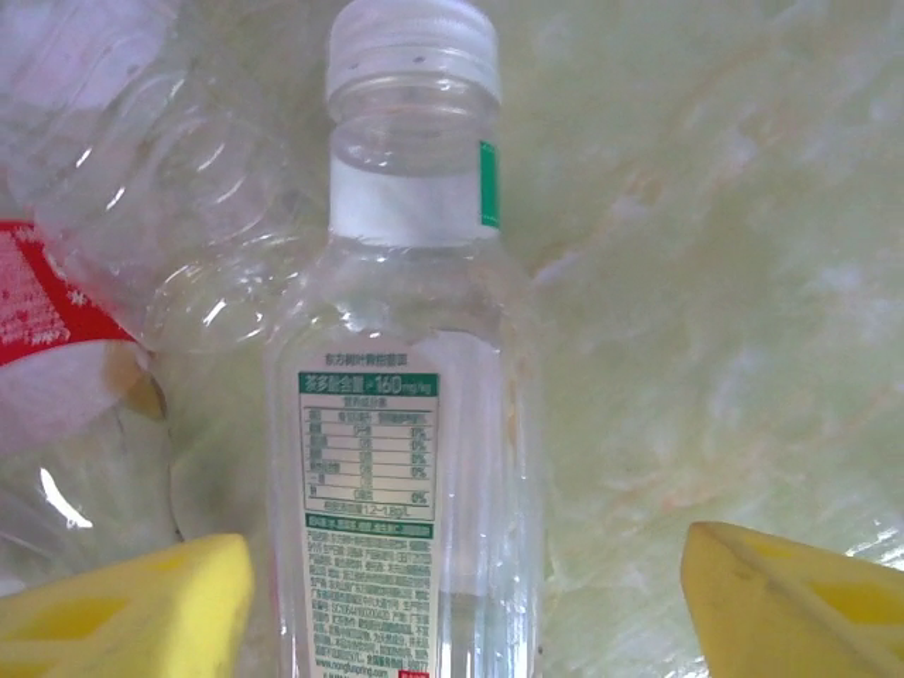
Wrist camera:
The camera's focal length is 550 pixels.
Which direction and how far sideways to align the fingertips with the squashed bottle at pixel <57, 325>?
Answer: left: 11.2 cm
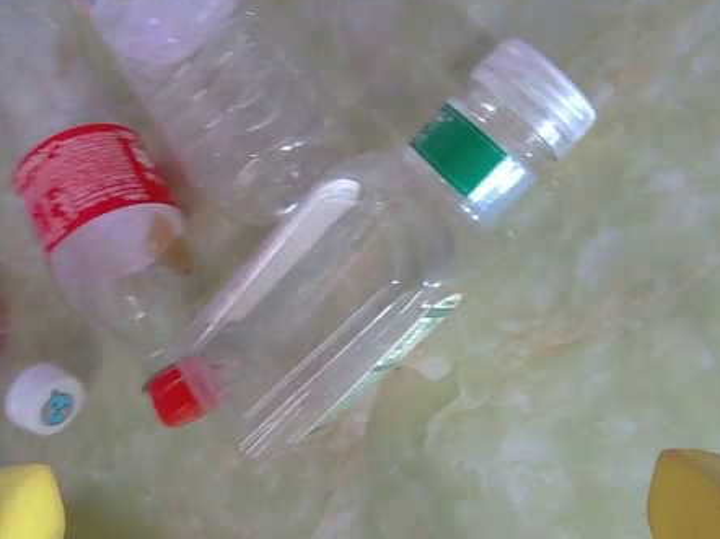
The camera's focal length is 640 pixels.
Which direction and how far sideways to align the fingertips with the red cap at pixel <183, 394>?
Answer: left: 6.5 cm
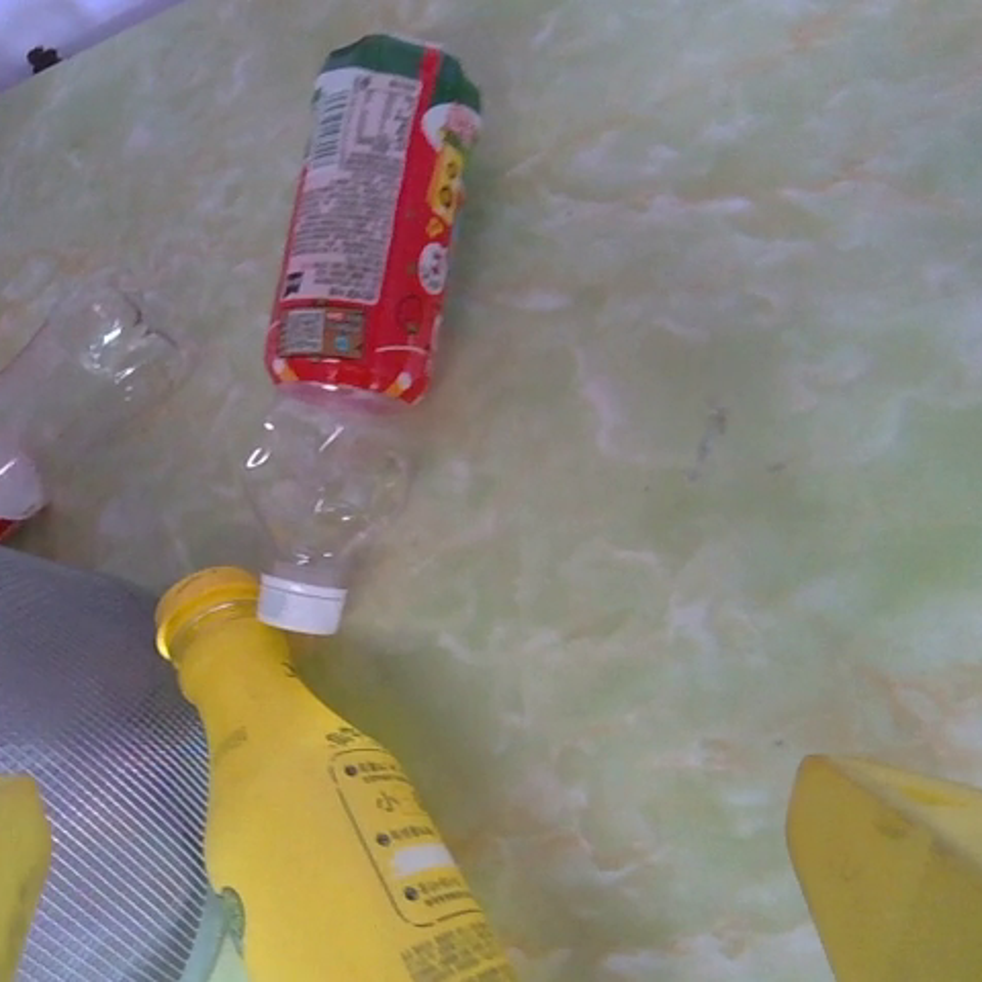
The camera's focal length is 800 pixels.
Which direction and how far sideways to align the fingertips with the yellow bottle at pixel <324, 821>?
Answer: left: 2.3 cm
